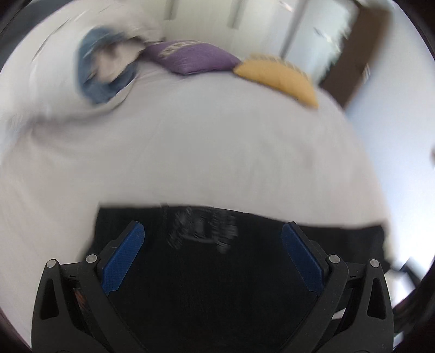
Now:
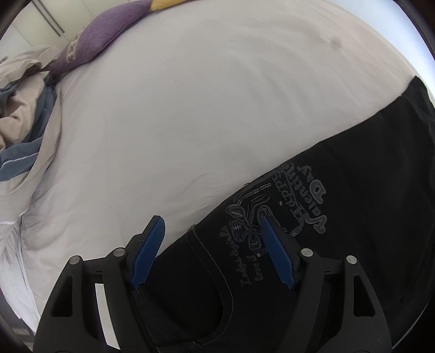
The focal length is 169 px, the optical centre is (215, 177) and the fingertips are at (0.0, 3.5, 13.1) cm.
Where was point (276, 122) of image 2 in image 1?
[237, 192]
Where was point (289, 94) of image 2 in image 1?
[255, 184]
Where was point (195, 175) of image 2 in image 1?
[181, 189]
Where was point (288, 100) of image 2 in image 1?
[252, 186]
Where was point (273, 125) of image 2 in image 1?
[234, 192]
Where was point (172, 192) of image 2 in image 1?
[165, 189]
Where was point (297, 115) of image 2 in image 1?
[250, 195]
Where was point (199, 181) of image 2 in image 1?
[181, 192]
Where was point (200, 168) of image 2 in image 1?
[186, 187]
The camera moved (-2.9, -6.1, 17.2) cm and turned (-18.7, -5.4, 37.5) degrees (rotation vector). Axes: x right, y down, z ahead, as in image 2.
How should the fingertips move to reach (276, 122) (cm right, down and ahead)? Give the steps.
In image 1: (237, 192)
Lens distortion: too large to triangulate
Estimated depth ≈ 22.2 cm
Right of the camera ≈ 8.8 cm
Down from the camera ≈ -8.0 cm
Offset = (right, down, depth) - fingertips = (8.8, -8.0, 22.2) - (0.0, 3.5, 13.1) = (8.8, -11.5, 9.1) cm
Between the fingers? no
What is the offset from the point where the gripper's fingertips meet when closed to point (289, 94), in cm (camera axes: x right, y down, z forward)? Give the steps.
In image 1: (255, 184)
Lens distortion: too large to triangulate
Estimated depth ≈ 23.2 cm
Right of the camera ≈ 12.2 cm
Down from the camera ≈ -13.6 cm
Offset = (right, down, depth) - fingertips = (12.2, -13.6, 23.2) - (0.0, 3.5, 13.1) = (12.2, -17.1, 10.1) cm
Between the fingers? no
